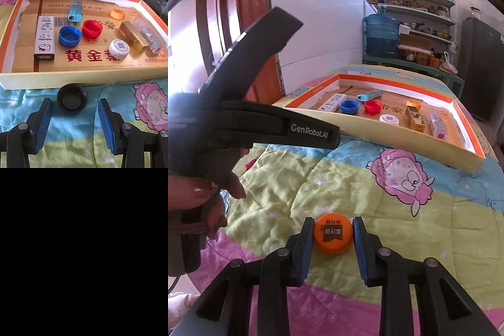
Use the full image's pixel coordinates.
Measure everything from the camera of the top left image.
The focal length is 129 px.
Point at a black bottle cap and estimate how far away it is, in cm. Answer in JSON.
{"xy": [72, 101], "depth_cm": 12.1}
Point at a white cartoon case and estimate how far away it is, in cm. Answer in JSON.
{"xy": [45, 36], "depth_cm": 15.6}
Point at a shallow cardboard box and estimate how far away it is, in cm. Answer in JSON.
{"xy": [78, 78], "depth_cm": 12.1}
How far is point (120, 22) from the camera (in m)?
0.227
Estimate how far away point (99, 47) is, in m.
0.178
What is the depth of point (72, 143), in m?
0.104
